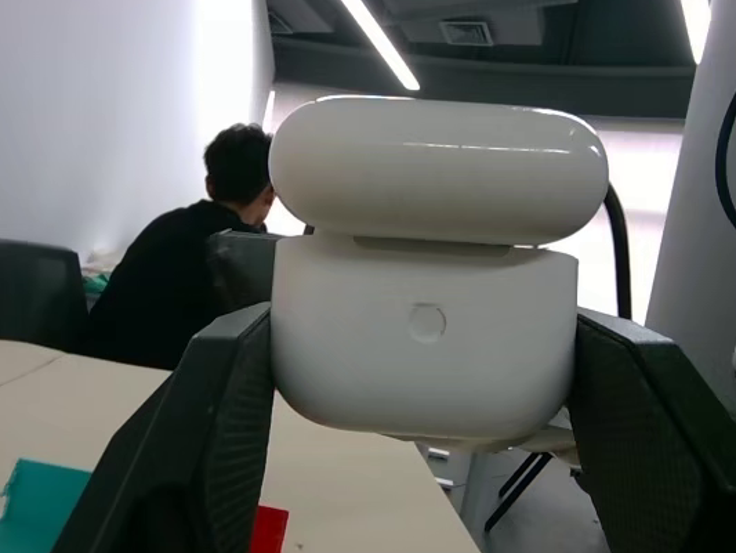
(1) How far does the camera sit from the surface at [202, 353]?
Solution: 7.7 cm
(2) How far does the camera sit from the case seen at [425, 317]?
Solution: 8.8 cm
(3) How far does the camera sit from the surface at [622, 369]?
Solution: 7.6 cm
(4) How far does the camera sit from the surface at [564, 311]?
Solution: 8.7 cm
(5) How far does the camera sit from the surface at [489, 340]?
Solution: 8.6 cm
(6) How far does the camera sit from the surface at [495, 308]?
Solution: 8.7 cm
